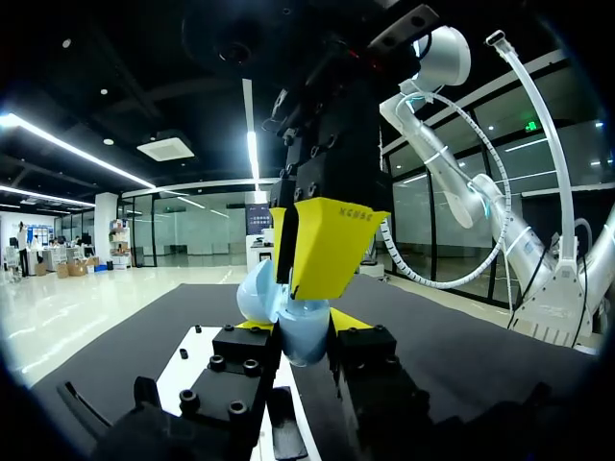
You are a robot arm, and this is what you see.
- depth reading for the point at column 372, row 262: 2.75 meters
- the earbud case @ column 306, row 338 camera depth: 0.09 meters
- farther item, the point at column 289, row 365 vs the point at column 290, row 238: The point at column 289, row 365
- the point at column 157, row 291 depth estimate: 2.27 meters
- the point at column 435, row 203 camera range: 2.23 meters
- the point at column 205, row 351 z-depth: 0.22 meters
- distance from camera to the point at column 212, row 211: 4.53 meters
